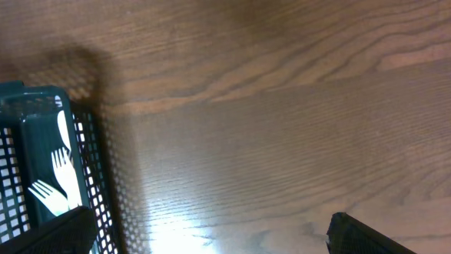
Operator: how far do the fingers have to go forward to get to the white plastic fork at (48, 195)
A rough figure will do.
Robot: roughly 18 cm
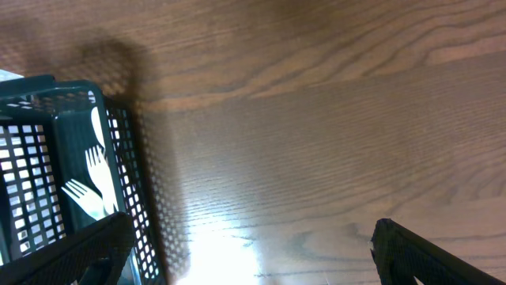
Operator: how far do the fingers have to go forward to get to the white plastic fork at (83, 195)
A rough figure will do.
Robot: roughly 18 cm
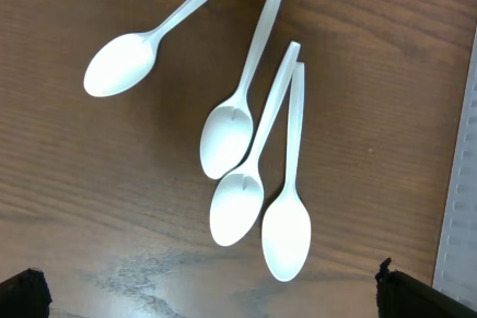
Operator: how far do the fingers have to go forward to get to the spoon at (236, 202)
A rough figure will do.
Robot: roughly 16 cm
